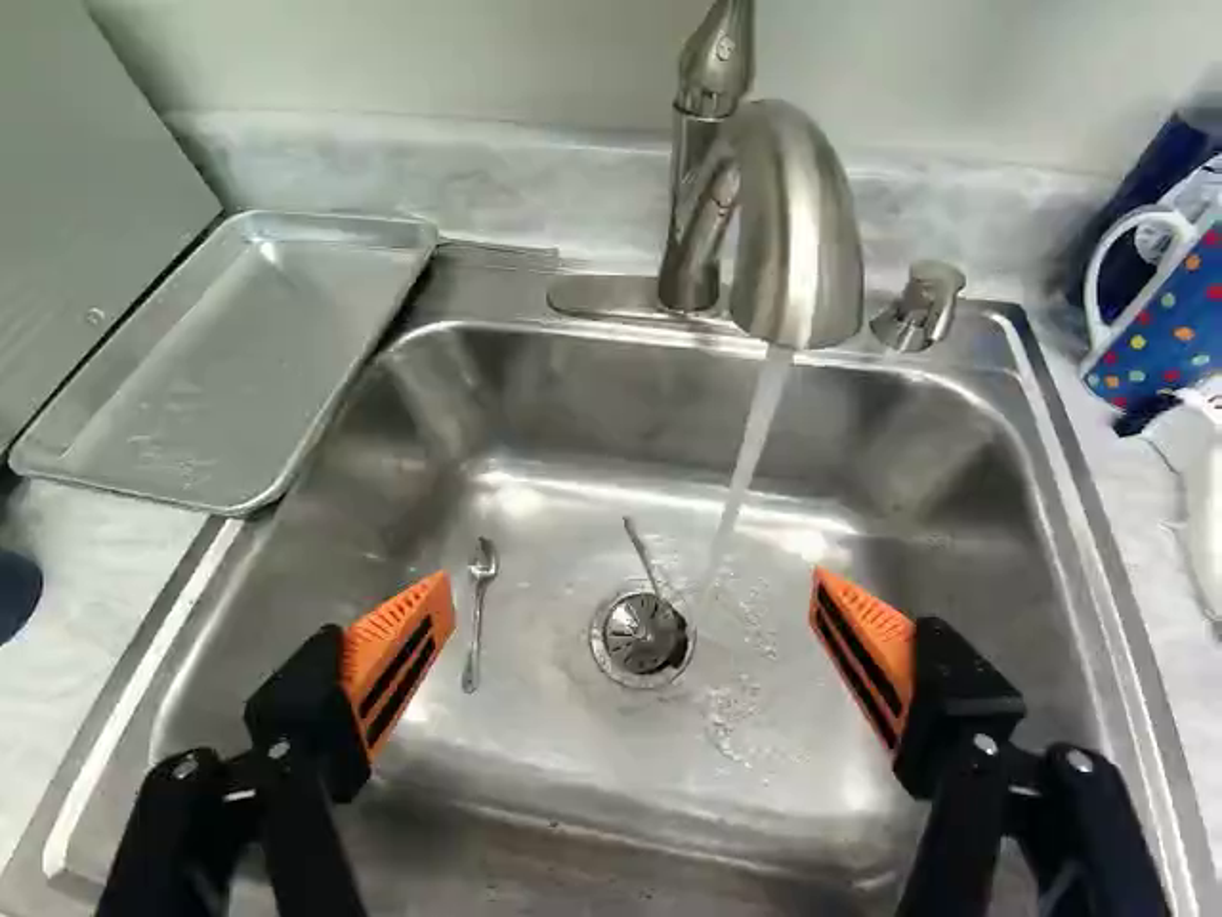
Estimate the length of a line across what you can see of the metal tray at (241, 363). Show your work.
Actual size ≈ 32.5 cm
Edges: (125, 493), (376, 215)
Size in the image = √((376 - 125)² + (493 - 215)²) = 375 px
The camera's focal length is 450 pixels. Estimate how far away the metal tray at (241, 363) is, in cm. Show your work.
Distance from the camera = focal length × actual size / size in the image = 450 × 32.5 / 375 = 39.0 cm
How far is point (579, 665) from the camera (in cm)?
47.0
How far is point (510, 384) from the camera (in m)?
0.466
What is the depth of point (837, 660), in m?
0.159
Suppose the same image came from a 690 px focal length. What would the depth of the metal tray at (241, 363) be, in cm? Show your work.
Distance from the camera = focal length × actual size / size in the image = 690 × 32.5 / 375 = 59.8 cm
